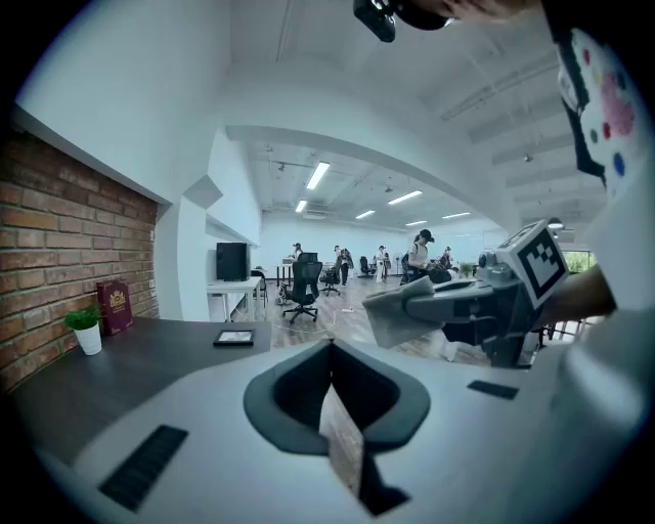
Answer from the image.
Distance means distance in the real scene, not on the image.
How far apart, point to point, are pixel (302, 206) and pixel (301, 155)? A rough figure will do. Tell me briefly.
Best guess: 2.1m.
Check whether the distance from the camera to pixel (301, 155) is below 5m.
Yep
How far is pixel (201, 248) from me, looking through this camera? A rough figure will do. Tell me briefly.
1.1m from the camera.
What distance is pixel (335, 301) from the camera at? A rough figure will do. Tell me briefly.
Its depth is about 3.7m.
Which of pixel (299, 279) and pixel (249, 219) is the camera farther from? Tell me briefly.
My answer is pixel (249, 219).
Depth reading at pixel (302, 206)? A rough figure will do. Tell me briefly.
Somewhere near 4.8m.
